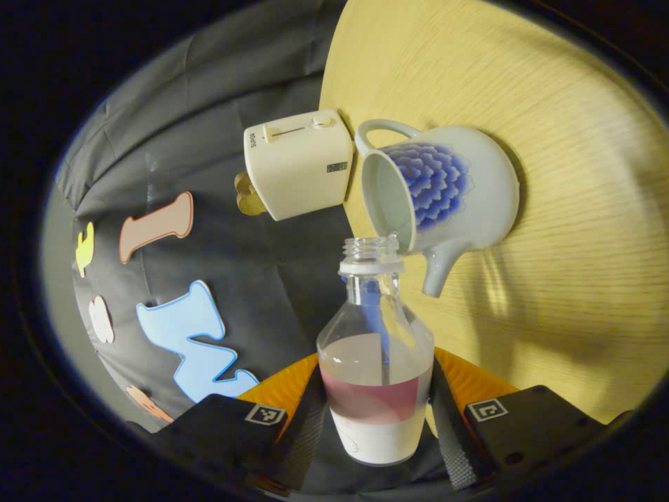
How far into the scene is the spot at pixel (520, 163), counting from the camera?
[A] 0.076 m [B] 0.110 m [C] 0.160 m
A

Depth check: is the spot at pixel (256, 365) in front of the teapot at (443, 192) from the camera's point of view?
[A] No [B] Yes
A

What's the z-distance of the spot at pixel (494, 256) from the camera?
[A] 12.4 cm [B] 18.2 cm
A

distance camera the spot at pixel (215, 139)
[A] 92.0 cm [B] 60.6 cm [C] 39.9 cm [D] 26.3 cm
B

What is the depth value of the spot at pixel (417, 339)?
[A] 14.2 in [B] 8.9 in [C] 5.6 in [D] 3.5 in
D

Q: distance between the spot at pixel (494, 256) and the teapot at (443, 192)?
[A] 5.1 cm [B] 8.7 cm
B

